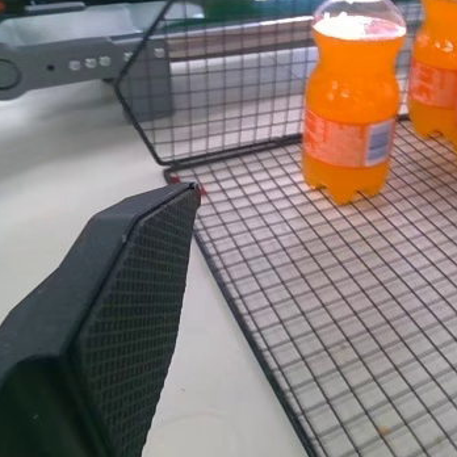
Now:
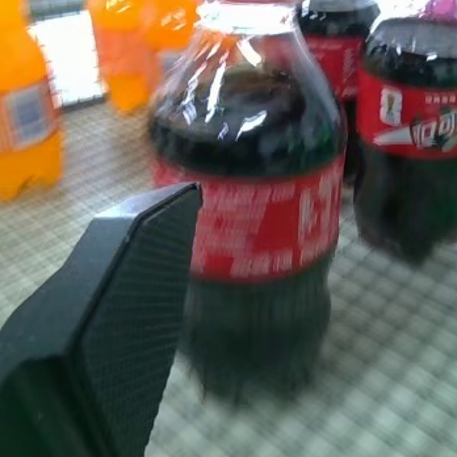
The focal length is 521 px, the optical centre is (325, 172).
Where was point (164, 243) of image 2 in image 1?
on the gripper
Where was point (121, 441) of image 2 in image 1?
on the gripper
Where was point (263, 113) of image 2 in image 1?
out of view
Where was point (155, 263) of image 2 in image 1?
on the gripper
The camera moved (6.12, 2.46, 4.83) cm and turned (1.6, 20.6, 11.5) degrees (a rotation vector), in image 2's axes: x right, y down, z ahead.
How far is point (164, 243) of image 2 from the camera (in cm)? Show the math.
Same point in image 1: it moves with the camera, so can't triangulate
Depth ≈ 8.3 cm
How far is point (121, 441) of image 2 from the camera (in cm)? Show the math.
Same point in image 1: it moves with the camera, so can't triangulate
Depth ≈ 6.5 cm
